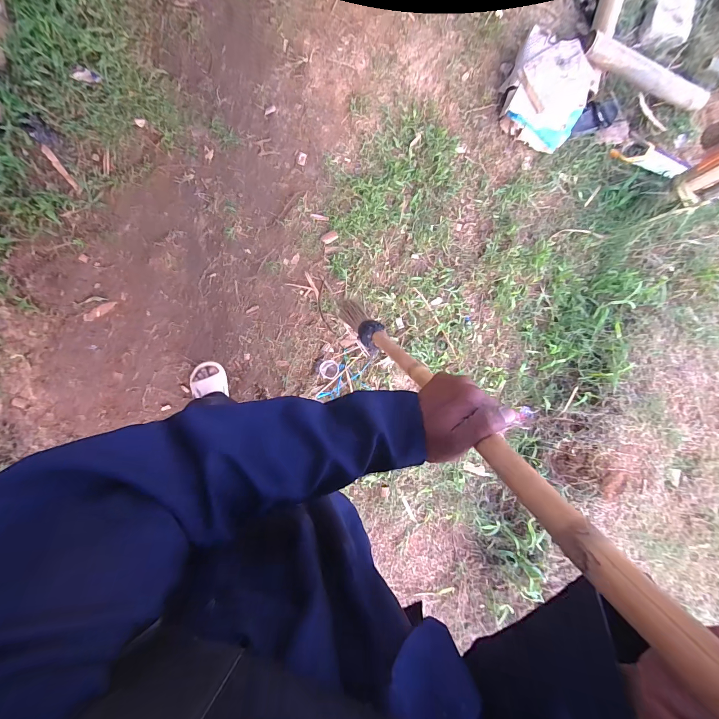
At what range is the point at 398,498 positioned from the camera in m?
1.319

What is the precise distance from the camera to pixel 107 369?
110.0 centimetres

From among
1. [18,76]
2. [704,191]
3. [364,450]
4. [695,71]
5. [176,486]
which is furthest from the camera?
[695,71]

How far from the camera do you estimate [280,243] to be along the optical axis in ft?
4.009

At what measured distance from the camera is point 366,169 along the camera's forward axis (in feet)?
4.075

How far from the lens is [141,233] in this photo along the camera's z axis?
1.118 m

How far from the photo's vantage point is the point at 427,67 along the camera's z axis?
1274mm

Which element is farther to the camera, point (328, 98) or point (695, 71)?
point (695, 71)

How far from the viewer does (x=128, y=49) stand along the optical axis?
1.031 meters

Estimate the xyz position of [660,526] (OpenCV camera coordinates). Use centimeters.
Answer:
(114.8, 63.6, 127.8)

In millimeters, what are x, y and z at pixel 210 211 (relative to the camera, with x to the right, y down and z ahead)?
(-517, -511, 1160)

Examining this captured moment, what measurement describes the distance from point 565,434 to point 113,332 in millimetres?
1655

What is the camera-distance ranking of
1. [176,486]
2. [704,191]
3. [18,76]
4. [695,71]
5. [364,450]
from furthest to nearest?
[695,71] → [704,191] → [18,76] → [364,450] → [176,486]

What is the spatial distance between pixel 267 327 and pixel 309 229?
1.280 ft

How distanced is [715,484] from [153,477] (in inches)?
76.07

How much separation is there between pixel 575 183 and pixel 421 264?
29.59 inches

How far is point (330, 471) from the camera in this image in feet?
1.011

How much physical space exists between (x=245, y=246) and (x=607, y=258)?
1455mm

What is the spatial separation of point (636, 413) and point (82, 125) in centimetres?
209.8

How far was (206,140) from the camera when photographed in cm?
112.4

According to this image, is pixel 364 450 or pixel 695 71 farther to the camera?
pixel 695 71

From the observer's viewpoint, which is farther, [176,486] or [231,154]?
[231,154]

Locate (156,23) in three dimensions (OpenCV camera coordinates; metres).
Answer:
(-0.633, -1.046, 1.044)
